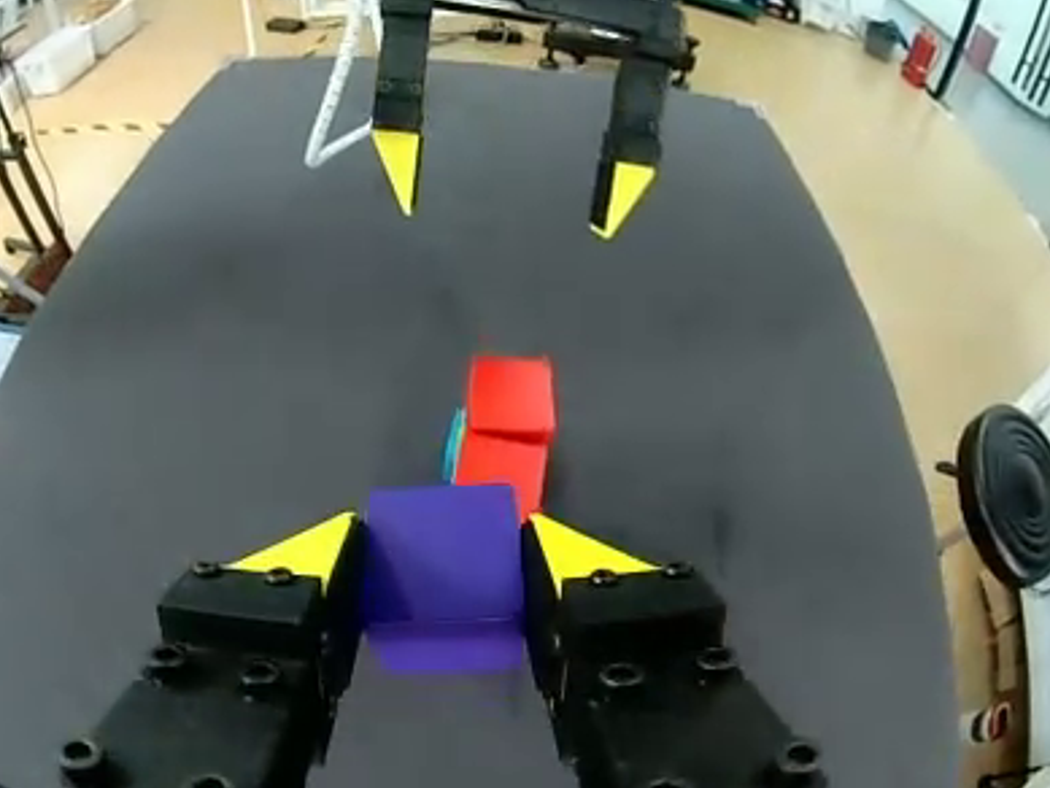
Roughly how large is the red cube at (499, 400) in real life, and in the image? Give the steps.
Actual span ≈ 3.0 cm
Opposite edges: (468, 400), (551, 400)
Span in the image = 551 - 468 = 83 px
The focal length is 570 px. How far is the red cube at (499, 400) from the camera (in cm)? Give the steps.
Depth = focal length × actual span / span in the image = 570 × 3.0 / 83 = 20.6 cm
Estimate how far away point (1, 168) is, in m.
1.192
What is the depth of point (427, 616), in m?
0.085
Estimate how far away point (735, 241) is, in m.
0.449
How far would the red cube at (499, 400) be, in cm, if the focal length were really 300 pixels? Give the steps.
Depth = focal length × actual span / span in the image = 300 × 3.0 / 83 = 10.8 cm
